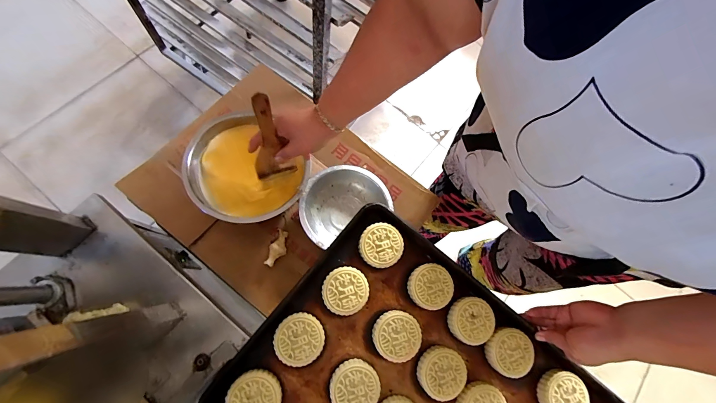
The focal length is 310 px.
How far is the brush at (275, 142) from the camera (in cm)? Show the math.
Edges: (255, 93), (281, 173)
Physical size parallel to the image plane ≈ 13.5 cm
Size in the image = √((281 - 255)² + (173 - 93)²) = 84 px
Depth = focal length × physical size / size in the image = 310 × 13.5 / 84 = 49.8 cm
